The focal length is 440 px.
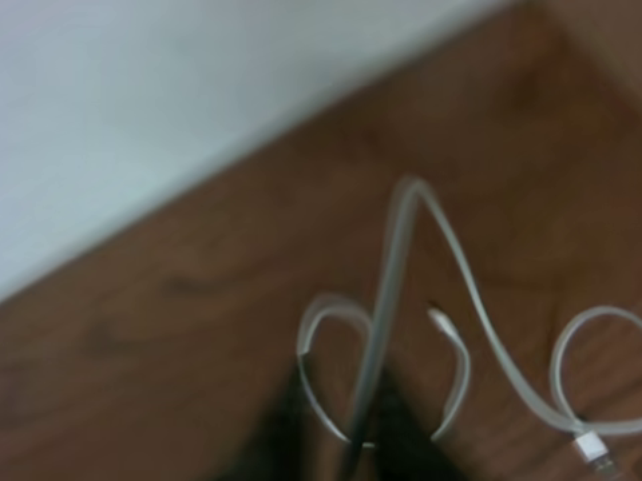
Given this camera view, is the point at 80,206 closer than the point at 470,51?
Yes

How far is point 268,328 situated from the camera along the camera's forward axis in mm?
340

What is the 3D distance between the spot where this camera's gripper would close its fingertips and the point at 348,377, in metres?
0.234

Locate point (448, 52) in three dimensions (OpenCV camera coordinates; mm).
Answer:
(115, -169, 386)

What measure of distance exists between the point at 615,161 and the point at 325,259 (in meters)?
0.239

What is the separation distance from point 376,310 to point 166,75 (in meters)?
0.218

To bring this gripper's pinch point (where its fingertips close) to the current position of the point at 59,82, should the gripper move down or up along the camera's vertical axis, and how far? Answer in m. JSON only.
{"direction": "up", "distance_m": 0.123}

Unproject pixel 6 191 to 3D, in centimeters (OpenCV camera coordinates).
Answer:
(-20.6, -3.2, 28.5)

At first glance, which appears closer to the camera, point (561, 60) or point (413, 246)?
point (413, 246)

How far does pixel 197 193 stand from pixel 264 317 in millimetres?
129

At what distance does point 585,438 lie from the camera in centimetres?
28.1

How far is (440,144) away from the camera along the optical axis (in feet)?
1.184

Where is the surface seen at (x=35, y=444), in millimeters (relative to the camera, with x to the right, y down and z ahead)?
(-226, 162, 345)

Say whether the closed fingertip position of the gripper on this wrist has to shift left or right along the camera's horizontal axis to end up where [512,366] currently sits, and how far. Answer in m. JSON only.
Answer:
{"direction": "right", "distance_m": 0.134}

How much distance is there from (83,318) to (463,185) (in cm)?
33.6

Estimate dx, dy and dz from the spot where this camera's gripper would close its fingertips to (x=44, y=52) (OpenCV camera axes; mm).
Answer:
(-145, -133, 131)

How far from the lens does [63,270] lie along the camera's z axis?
0.386 metres

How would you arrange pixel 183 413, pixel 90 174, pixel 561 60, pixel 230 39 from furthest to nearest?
1. pixel 561 60
2. pixel 183 413
3. pixel 90 174
4. pixel 230 39

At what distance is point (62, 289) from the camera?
381mm

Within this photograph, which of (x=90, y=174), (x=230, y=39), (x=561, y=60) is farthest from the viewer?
(x=561, y=60)

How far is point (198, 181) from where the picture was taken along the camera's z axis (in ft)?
1.244

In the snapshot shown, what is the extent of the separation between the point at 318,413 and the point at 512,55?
339 mm

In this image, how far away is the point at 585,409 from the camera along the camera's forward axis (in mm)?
286

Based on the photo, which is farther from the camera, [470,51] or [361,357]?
[470,51]

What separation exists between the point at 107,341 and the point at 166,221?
4.36 inches

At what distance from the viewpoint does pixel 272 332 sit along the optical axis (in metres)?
0.339

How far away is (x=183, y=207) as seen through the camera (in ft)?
1.261
